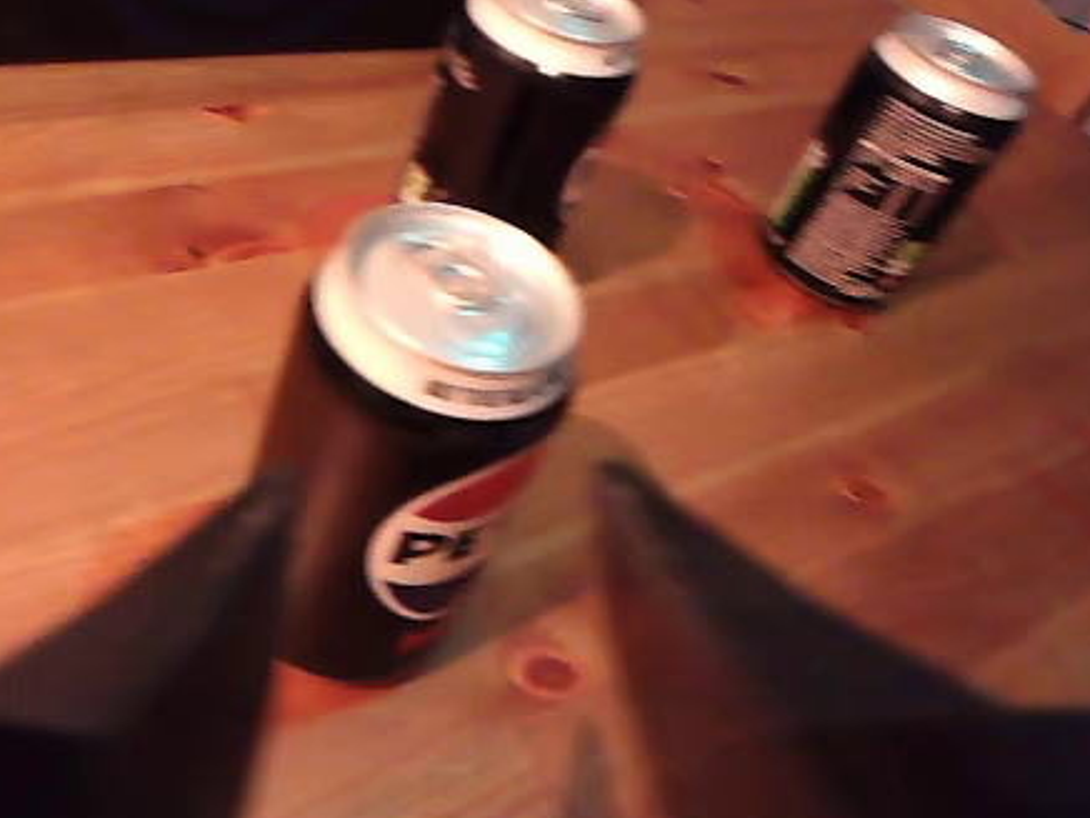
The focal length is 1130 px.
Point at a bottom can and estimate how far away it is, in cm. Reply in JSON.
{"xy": [423, 391], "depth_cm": 22.9}
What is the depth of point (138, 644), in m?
0.090
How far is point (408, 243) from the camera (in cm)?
25.4
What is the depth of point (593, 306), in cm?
44.5
